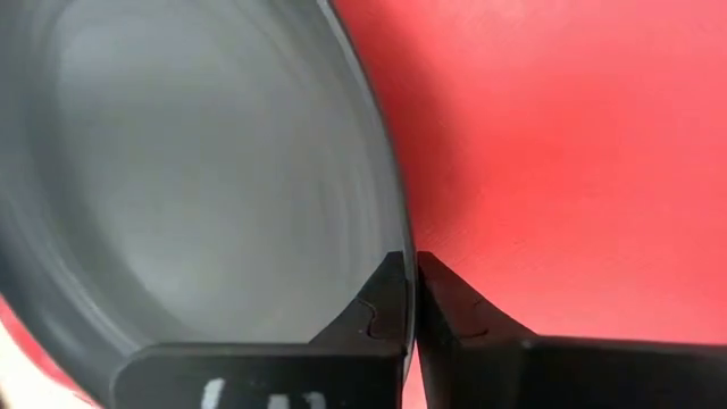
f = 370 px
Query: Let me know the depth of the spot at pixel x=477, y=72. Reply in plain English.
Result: It's about 10.8 cm away.
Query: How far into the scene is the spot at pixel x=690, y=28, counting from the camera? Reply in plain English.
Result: Somewhere near 8.3 cm.
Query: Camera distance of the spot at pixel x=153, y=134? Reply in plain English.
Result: I'd say 17.6 cm.
